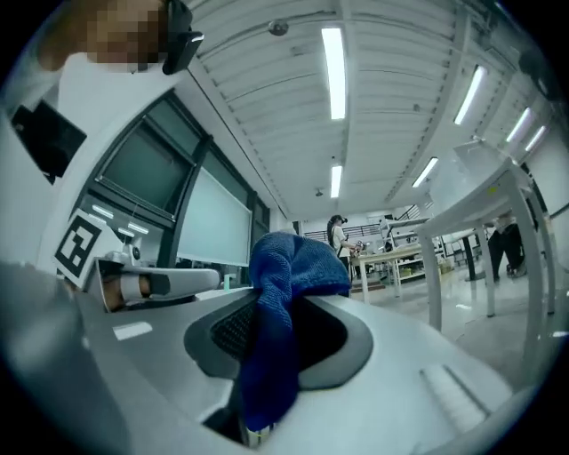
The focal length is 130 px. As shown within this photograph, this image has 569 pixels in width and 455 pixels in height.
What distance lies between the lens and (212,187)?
6.056 ft

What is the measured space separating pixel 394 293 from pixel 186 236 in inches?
136.48

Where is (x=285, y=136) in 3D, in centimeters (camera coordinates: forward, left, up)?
(209.9, -5.8, 152.8)

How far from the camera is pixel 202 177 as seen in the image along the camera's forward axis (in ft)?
5.480

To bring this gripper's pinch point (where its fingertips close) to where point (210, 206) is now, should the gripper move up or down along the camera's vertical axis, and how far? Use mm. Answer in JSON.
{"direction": "up", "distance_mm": 306}

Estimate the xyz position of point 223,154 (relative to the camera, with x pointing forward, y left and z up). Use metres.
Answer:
(2.101, 1.032, 1.232)

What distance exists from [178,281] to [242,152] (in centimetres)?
248.9

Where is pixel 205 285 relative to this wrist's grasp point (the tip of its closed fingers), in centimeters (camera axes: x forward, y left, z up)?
(1.1, 7.0, -0.9)

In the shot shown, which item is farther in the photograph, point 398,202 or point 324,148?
point 398,202

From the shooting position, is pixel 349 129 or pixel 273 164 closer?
pixel 349 129

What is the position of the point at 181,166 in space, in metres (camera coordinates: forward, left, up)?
(1.303, 1.187, 0.681)

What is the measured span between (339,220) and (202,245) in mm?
2030

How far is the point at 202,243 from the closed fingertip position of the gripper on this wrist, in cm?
177.9

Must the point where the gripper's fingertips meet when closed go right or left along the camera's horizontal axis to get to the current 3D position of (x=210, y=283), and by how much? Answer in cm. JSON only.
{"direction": "left", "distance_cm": 6.7}

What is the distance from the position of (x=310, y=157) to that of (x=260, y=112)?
1300 mm

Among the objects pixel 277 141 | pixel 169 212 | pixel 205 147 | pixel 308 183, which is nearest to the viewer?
pixel 169 212

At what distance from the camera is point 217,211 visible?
1.917 metres

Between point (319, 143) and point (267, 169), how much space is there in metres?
1.221

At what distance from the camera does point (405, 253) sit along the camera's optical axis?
1259mm

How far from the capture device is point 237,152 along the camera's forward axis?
212.0 centimetres

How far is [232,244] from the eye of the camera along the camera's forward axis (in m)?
2.161

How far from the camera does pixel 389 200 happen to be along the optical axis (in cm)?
359.9

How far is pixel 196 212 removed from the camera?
1537 mm

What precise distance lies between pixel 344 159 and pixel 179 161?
2.766 meters

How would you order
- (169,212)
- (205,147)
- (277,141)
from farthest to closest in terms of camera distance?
(277,141) → (205,147) → (169,212)

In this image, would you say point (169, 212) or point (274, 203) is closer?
point (169, 212)

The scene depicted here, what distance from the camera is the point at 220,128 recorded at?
1656mm
